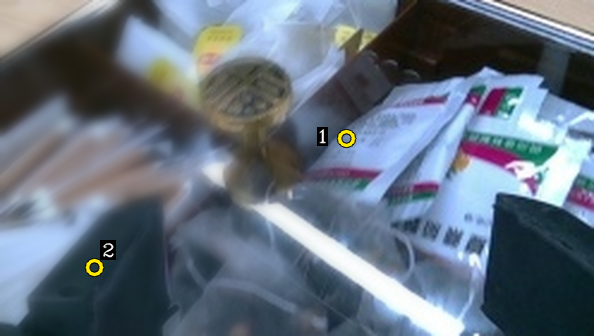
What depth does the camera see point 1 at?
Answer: About 0.248 m from the camera.
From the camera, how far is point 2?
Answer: Somewhere near 0.072 m.
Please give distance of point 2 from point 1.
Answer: Around 0.186 m, point to point.
